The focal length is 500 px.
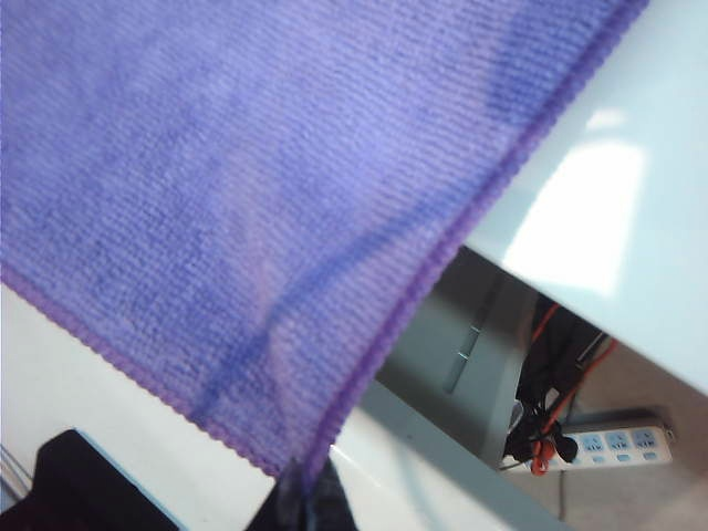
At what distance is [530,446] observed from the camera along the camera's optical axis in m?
1.025

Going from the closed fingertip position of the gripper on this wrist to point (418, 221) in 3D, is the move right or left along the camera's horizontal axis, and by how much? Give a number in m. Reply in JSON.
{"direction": "right", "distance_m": 0.024}

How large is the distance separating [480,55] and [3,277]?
0.509ft

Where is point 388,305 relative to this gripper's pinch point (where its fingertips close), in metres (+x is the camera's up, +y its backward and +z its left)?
(0.027, -0.027, -0.016)

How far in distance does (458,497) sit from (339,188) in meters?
0.116

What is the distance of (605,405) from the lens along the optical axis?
1.045 m

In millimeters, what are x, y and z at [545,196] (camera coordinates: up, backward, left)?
(17, -127, -47)

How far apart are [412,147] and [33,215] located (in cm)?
12.1

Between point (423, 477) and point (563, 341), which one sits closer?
point (423, 477)

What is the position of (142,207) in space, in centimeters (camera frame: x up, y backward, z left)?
(1.7, -14.9, 6.4)

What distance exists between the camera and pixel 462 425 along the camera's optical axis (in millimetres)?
400

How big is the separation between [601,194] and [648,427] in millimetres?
1061

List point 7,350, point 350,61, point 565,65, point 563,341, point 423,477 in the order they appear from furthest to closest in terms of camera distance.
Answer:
point 563,341, point 7,350, point 423,477, point 350,61, point 565,65

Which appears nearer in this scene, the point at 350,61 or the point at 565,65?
the point at 565,65

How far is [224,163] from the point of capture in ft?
0.475

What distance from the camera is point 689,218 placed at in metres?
0.115

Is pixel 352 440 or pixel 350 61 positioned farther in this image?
pixel 352 440

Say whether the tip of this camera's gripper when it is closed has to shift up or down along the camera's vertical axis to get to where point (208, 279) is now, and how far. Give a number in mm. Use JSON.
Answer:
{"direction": "up", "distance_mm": 33}

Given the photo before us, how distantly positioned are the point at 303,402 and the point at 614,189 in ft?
0.293

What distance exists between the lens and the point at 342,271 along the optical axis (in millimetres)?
130

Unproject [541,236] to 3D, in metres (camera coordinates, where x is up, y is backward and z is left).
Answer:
(0.007, -0.131, -0.047)

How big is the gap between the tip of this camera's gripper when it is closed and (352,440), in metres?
0.098

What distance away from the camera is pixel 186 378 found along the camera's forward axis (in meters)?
0.135

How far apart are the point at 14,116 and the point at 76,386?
0.144 metres

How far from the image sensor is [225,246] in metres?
0.142

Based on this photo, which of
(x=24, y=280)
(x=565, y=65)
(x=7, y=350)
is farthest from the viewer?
(x=7, y=350)

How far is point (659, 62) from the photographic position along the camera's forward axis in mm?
108
